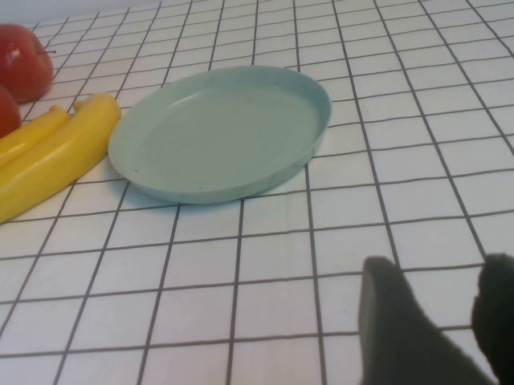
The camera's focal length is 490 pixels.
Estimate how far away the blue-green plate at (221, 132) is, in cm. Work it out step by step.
Actual size ≈ 18.9 cm
Opposite edges: (111, 160), (332, 110)
Size in the image = √((332 - 111)² + (160 - 110)²) = 227 px
Distance = focal length · actual size / size in the image = 490 · 18.9 / 227 = 40.8 cm
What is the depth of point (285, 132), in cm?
42.1
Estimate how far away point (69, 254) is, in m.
0.355
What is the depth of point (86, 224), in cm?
37.8
